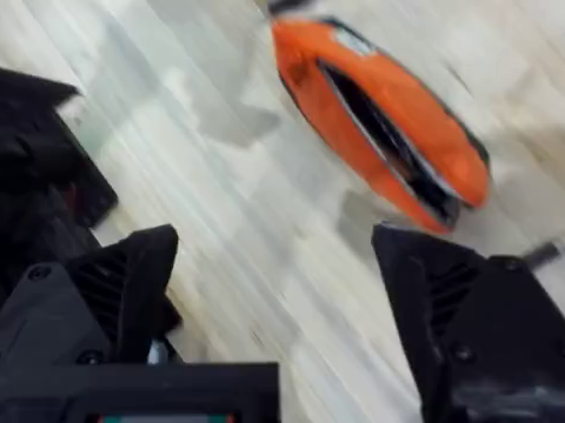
Could you estimate how far point column 261, row 118 is from the camera? Answer in inches. A rough figure will do.
Answer: 18 inches
Let me know the depth of point column 65, row 87. Answer in inches. A rough figure will do.
Answer: 9 inches
i need the depth for point column 133, row 128
Answer in inches. A rough figure will do.
Answer: 20 inches
What's the spatial distance between point column 99, row 136 and point column 261, row 118? Answer in inches. A rough figure will do.
Answer: 9 inches
What's the camera's distance to point column 99, row 136? Answer in inches. A rough figure will do.
Answer: 21 inches
Where along the depth axis is point column 221, row 95, counting from the camera? Answer in inches. A rough figure will do.
Answer: 18 inches
